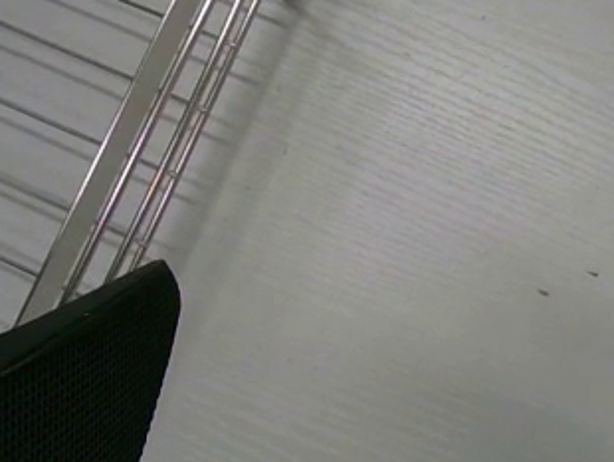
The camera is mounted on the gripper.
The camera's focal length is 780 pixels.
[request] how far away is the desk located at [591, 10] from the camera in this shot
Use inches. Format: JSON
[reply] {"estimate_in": 12.7}
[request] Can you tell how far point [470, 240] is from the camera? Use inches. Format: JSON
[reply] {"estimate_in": 12.8}
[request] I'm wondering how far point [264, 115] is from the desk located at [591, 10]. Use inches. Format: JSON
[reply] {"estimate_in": 6.0}
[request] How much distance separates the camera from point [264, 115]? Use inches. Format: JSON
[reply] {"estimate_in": 13.9}
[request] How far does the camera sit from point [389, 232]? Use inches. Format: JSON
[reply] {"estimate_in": 13.1}
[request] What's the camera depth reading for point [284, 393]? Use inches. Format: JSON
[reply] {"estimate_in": 13.2}
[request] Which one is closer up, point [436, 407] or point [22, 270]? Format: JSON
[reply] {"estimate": "point [436, 407]"}
